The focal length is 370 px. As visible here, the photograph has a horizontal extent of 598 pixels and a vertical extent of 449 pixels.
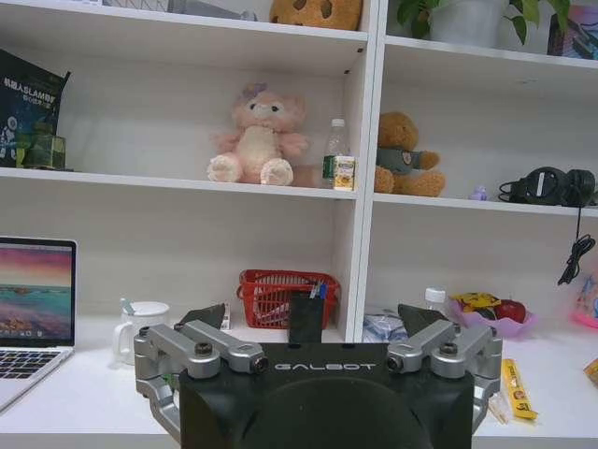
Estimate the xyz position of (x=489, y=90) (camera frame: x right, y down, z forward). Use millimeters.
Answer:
(550, -388, 1030)

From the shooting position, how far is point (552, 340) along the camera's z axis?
3.141 ft

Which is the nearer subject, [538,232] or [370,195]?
[370,195]

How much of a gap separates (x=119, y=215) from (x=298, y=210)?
49.7 centimetres

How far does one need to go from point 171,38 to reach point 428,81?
2.205ft

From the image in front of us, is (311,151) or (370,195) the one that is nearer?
(370,195)

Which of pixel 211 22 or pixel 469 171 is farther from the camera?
pixel 469 171

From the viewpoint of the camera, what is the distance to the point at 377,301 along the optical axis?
109.4 cm

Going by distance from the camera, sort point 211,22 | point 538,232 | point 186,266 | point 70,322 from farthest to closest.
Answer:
point 538,232 > point 186,266 > point 211,22 > point 70,322

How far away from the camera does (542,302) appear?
113.9 centimetres

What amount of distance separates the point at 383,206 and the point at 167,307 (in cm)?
65.9

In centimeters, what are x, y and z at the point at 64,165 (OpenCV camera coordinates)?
(-56.9, -15.3, 89.5)

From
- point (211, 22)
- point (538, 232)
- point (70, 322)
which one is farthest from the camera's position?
point (538, 232)

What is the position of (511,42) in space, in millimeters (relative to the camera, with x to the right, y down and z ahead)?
(610, -520, 1023)

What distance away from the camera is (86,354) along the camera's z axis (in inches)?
27.29

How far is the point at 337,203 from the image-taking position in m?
1.01

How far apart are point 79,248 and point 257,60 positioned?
696mm

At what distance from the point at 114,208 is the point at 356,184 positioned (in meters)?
0.66

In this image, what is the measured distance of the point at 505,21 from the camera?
1.01 m

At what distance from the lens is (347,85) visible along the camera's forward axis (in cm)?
98.7

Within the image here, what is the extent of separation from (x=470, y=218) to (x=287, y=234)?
0.55 m

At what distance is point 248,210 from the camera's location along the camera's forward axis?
1035 millimetres

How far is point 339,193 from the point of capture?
2.661 feet
